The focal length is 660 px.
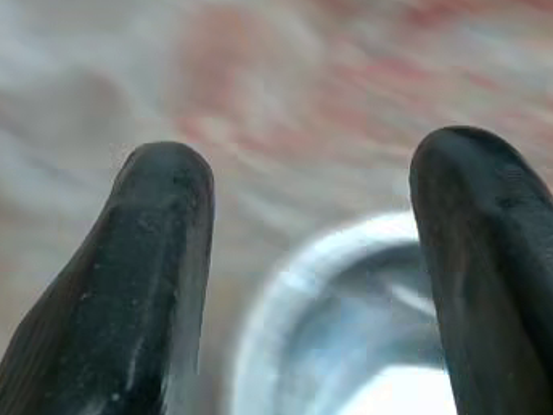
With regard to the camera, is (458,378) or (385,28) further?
(385,28)

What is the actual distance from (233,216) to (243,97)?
8.5cm

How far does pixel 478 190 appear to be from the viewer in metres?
0.084

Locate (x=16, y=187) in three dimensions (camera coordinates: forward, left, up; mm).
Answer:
(241, 96, 8)

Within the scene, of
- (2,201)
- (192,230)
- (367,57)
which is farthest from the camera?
(367,57)

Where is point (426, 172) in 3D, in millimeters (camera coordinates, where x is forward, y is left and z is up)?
(102, -23, 6)

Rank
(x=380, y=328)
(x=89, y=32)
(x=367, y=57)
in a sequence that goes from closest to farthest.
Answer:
1. (x=380, y=328)
2. (x=89, y=32)
3. (x=367, y=57)

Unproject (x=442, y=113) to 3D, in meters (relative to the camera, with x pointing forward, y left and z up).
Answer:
(0.347, -0.089, 0.051)

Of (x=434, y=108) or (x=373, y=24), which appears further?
(x=373, y=24)

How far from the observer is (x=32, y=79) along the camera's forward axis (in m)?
0.291

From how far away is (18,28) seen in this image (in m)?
0.321

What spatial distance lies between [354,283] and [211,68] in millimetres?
189

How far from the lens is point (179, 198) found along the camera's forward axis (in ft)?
0.272

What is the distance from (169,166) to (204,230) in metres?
0.011

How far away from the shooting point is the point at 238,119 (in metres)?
0.301

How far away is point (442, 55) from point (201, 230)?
0.349 metres

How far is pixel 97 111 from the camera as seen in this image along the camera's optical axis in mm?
283

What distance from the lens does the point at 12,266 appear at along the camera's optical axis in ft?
0.703

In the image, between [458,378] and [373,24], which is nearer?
[458,378]

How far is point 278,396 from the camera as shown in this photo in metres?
0.148

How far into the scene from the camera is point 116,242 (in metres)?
0.072

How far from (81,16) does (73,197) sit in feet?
0.468

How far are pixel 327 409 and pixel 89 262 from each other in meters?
0.110
